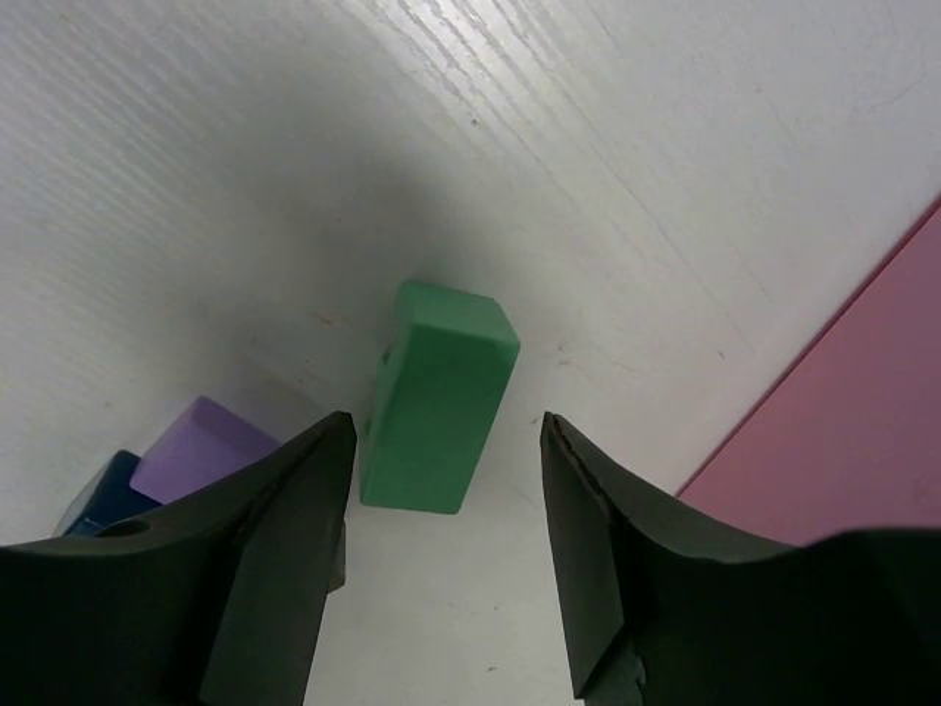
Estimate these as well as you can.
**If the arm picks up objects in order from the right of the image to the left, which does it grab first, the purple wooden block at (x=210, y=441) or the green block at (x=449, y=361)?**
the green block

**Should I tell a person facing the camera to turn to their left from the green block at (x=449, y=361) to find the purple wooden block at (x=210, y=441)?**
no

